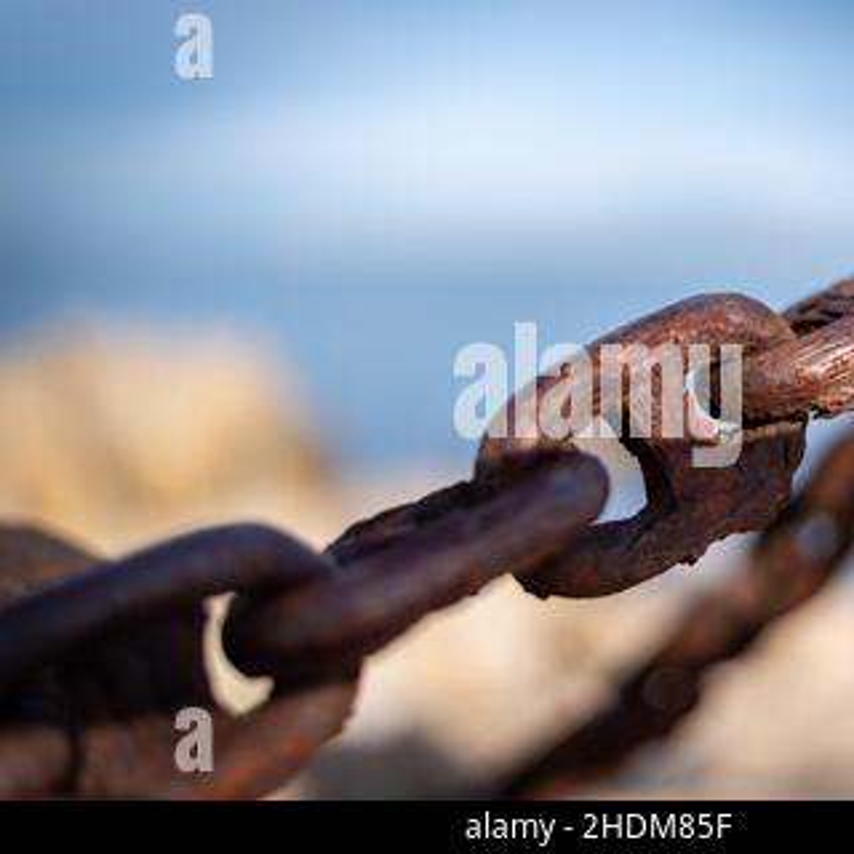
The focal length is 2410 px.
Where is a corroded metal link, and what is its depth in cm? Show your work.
Position in the image: (417, 564)
Endpoints: (230, 657), (601, 471)
Span in pixels = √((601 − 230)² + (657 − 471)²) = 415 px
Actual span ≈ 13.0 cm
Depth = focal length × actual span ÷ span in pixels = 2410 × 13.0 ÷ 415 = 75.5 cm
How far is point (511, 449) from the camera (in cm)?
78.3
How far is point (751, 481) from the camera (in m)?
0.83
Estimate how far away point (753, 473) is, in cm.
83.6
